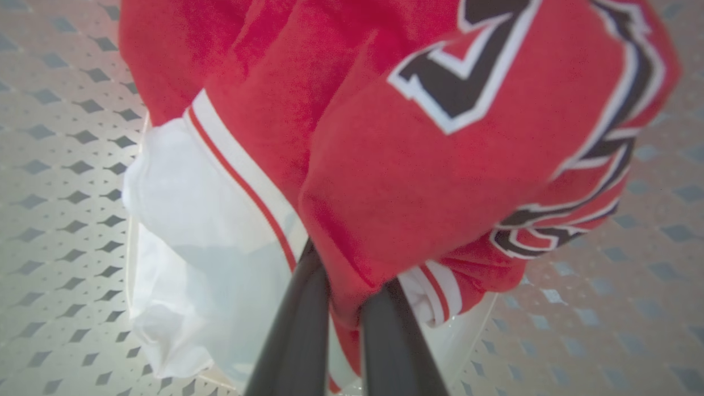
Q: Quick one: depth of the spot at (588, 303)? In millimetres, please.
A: I'd estimate 94 millimeters.
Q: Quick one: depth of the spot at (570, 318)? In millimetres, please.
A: I'd estimate 98 millimeters.
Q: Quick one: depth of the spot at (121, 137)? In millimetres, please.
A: I'd estimate 127 millimeters.
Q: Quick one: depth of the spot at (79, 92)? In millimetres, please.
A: I'd estimate 105 millimeters.
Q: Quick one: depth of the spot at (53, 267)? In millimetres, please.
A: I'd estimate 112 millimeters.
